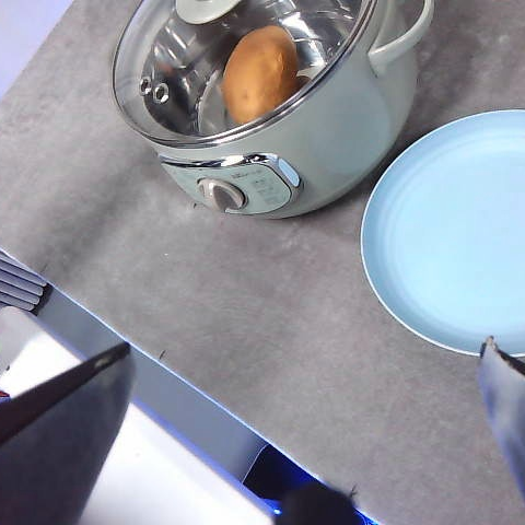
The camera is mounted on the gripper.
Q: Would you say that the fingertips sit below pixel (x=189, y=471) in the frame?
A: No.
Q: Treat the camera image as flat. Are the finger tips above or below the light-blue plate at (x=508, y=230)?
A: In the camera image, the finger tips are below the light-blue plate at (x=508, y=230).
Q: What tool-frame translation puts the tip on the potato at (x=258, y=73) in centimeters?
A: Travel 4.1cm left, 6.9cm up and 32.6cm forward.
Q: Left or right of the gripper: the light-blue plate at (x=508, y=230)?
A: Right!
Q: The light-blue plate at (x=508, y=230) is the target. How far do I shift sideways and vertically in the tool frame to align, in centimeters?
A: It's 15.4cm right and 4.3cm down in the gripper's frame.
